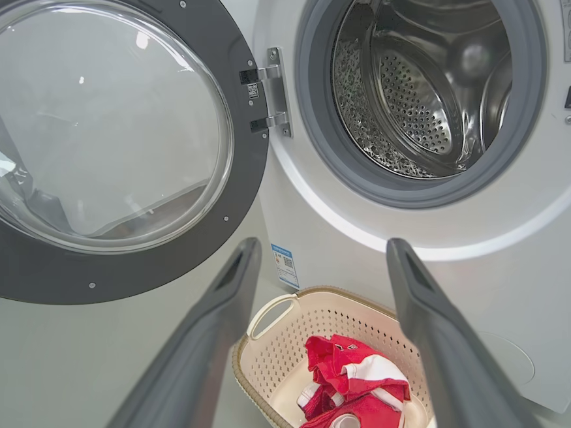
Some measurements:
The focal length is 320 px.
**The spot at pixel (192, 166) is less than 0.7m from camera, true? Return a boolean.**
true

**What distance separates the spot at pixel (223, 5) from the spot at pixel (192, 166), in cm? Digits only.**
21.1

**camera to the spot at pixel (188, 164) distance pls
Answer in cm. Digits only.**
41.3

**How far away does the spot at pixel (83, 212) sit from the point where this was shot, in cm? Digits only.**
35.8

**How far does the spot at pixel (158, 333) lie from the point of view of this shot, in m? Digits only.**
0.684

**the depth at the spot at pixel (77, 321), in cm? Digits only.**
76.0

